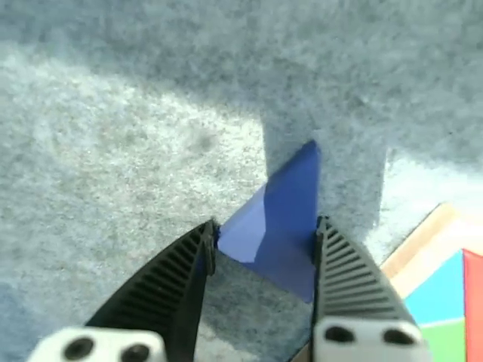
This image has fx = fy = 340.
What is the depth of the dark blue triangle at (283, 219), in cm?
11.2
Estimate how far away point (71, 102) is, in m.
0.099
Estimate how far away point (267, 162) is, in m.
0.107
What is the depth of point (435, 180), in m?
0.108
